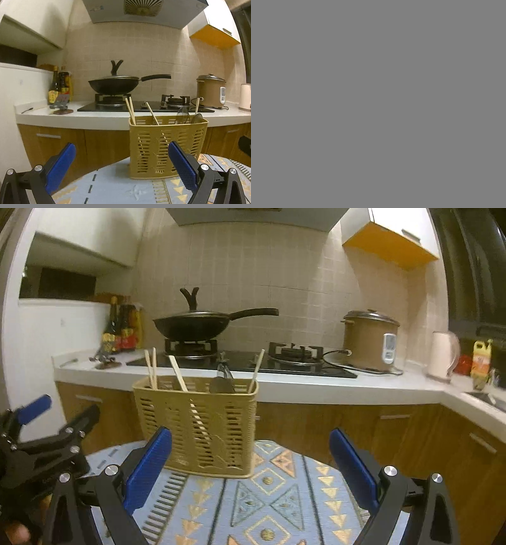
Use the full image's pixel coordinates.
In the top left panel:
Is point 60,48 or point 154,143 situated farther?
point 60,48

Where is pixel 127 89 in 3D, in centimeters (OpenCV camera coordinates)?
(1.0, -7.5, 66.4)

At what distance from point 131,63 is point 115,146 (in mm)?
753

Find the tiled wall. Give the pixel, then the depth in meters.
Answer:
[132,48], 0.966 meters

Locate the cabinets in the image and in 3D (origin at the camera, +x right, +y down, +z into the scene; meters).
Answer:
(83, 148), at (-0.174, 0.193, 0.441)

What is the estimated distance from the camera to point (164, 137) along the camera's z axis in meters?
0.220

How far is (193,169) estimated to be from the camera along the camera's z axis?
0.061 metres

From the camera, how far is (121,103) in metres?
0.667

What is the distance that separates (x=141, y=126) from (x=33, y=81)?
71.5 centimetres

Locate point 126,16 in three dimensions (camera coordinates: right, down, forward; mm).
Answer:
(15, -792, 867)

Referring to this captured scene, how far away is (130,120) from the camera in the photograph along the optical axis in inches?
10.13

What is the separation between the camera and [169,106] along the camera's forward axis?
2.186 feet

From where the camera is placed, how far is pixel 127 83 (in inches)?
24.81

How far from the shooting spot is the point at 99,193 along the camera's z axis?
19.3 cm

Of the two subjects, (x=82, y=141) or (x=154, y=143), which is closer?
(x=154, y=143)

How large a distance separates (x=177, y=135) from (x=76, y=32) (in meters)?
1.194

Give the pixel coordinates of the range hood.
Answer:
(141, 4)

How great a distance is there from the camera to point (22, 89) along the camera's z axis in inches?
18.06

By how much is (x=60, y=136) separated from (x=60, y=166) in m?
0.428

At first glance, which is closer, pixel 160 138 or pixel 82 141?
pixel 160 138
